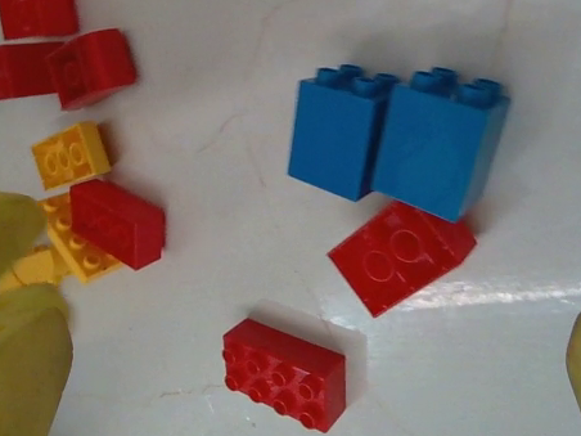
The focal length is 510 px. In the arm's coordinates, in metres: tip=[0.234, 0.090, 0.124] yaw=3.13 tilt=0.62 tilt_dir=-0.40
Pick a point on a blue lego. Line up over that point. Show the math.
Blue lego: pixel (342, 103)
Where the gripper would land: (462, 207)
Error right in the image ~ -0.044 m
Error up in the image ~ 0.029 m
Image right, in the arm's axes = (cos(yaw), sin(yaw)) = (cos(3.13), sin(3.13)) = (-1.000, 0.012)
Image up, in the arm's axes = (-sin(yaw), cos(yaw)) = (-0.012, -1.000)
Move = error right * image right + error up * image up = -0.044 * (-1.000, 0.012) + 0.029 * (-0.012, -1.000) = (0.044, -0.030) m
Target = tip + move = (0.234, 0.090) + (0.044, -0.030) = (0.278, 0.060) m
Length of the move = sqrt(0.044**2 + (-0.030)**2) = 0.053 m
Lined up before the move (within 0.02 m)? 0.053 >= 0.02, so no
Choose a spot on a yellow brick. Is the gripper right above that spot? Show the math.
Yellow brick: pixel (71, 157)
Where the gripper would land: (462, 207)
Error right in the image ~ -0.239 m
Error up in the image ~ -0.021 m (measured parallel to the ground, though from here the point appears above the landing spot)
Image right, in the arm's axes = (cos(yaw), sin(yaw)) = (cos(3.13), sin(3.13)) = (-1.000, 0.012)
Image up, in the arm's axes = (-sin(yaw), cos(yaw)) = (-0.012, -1.000)
Move = error right * image right + error up * image up = -0.239 * (-1.000, 0.012) + (-0.021) * (-0.012, -1.000) = (0.239, 0.018) m
Target = tip + move = (0.234, 0.090) + (0.239, 0.018) = (0.473, 0.108) m
Length of the move = sqrt(0.239**2 + 0.018**2) = 0.240 m
Lined up (within 0.02 m)? 0.240 >= 0.02, so no
